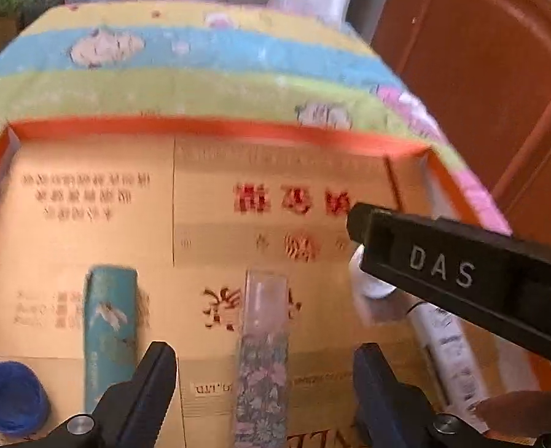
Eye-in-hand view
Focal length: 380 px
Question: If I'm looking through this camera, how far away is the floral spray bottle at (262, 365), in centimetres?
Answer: Looking through the camera, the floral spray bottle at (262, 365) is about 13.7 cm away.

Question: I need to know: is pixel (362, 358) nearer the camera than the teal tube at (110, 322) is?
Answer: yes

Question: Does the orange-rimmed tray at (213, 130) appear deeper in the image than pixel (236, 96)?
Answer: no

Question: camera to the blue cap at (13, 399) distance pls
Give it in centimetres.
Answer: The camera is separated from the blue cap at (13, 399) by 10.8 cm.

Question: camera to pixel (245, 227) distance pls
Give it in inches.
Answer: In this image, the depth of pixel (245, 227) is roughly 8.0 in.

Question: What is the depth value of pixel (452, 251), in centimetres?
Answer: The estimated depth of pixel (452, 251) from the camera is 8.4 cm.

